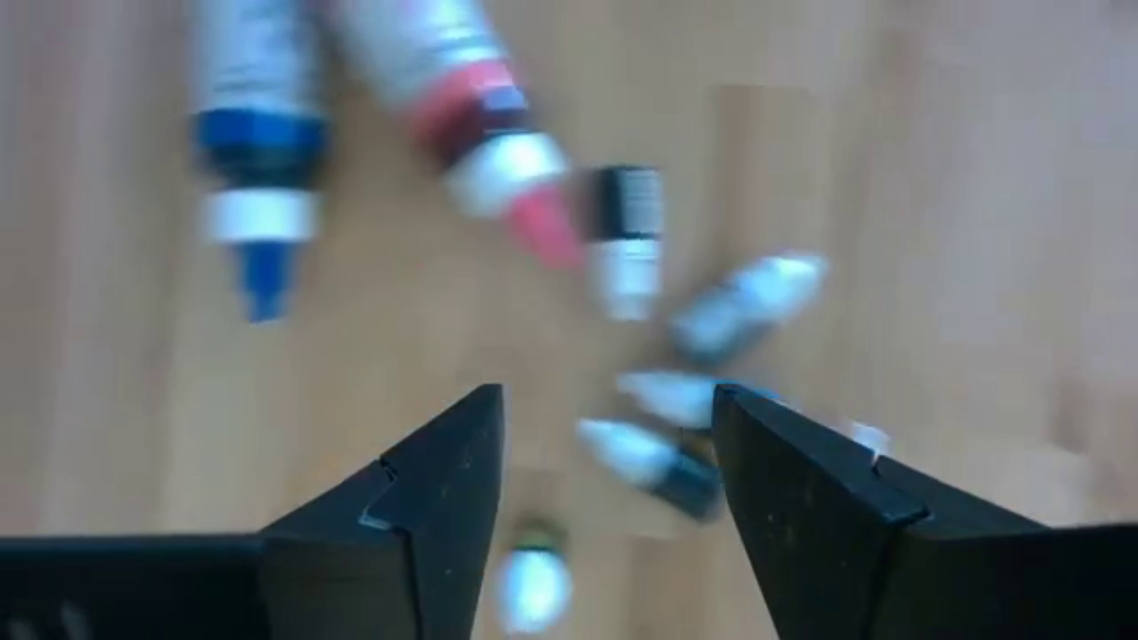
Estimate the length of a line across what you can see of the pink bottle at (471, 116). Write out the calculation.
Actual span ≈ 3.2 cm
Opposite edges: (427, 151), (516, 83)
Apparent span = √((516 - 427)² + (151 - 83)²) = 112 px
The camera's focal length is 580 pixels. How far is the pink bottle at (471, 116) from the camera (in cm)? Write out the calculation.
Distance from the camera = focal length × actual span / apparent span = 580 × 3.2 / 112 = 16.6 cm
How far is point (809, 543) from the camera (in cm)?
7.3
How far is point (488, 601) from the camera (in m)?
0.197
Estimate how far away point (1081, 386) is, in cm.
18.8
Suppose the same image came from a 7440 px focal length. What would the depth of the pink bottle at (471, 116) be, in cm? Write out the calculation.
Distance from the camera = focal length × actual span / apparent span = 7440 × 3.2 / 112 = 212.6 cm
